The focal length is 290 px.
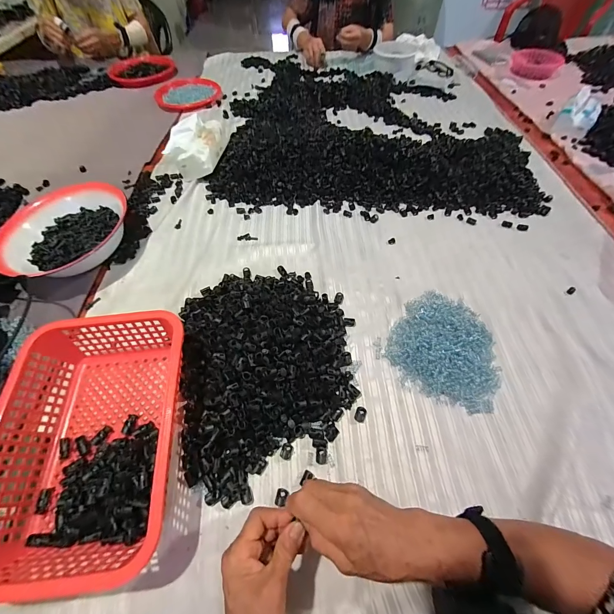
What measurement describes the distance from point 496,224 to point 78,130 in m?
1.220

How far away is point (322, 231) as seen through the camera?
24.58 inches

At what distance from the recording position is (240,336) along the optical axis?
0.445m

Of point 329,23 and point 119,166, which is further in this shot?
point 329,23

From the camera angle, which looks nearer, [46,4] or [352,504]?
[352,504]

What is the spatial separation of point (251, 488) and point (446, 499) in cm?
24.9

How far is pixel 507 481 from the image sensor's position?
1.248 ft

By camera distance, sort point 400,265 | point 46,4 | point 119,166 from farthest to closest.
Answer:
1. point 46,4
2. point 119,166
3. point 400,265

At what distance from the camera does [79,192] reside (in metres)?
0.608

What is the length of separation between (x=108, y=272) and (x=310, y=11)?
133.2cm

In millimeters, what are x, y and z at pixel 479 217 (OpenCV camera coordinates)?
(383, -199, 645)

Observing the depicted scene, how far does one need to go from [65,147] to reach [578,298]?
1.327 metres

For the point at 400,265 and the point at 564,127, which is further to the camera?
the point at 564,127

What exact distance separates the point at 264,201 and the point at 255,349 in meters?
0.399

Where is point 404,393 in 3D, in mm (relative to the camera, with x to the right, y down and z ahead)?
(148, 132, 440)

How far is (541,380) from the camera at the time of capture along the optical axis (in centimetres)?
45.1

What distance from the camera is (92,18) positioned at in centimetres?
111.0

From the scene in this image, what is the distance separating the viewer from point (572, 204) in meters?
0.662

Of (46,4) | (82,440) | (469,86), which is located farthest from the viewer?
(46,4)

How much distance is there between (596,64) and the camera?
1034mm

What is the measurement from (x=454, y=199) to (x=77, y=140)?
108.4 cm

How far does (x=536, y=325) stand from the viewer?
1.662ft

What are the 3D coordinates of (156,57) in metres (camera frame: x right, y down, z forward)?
(-0.576, -0.954, 1.113)
